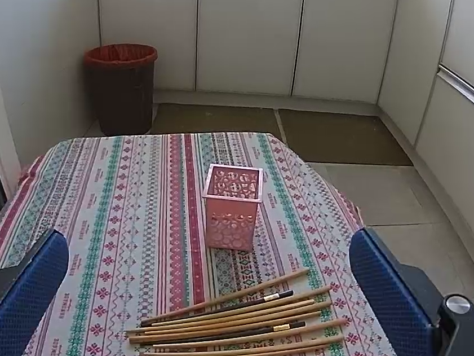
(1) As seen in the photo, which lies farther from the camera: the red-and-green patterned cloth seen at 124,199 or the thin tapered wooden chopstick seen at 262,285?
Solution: The red-and-green patterned cloth
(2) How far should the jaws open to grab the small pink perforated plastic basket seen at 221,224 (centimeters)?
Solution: 6.9cm
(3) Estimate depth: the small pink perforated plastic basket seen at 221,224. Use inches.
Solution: 18.5in
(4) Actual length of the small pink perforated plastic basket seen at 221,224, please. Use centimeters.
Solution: 12.1cm
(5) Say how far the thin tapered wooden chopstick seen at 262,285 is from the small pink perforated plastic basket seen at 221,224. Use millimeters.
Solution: 102mm
